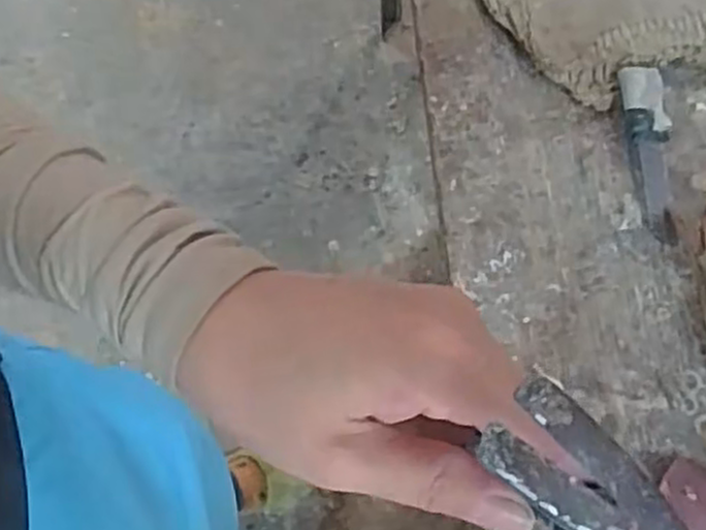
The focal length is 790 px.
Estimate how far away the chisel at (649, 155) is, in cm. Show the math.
Edges: (641, 66), (661, 242)
Actual size ≈ 11.0 cm
Apparent size = √((661 − 641)² + (242 − 66)²) = 177 px
Depth = focal length × actual size / apparent size = 790 × 11.0 / 177 = 49.1 cm
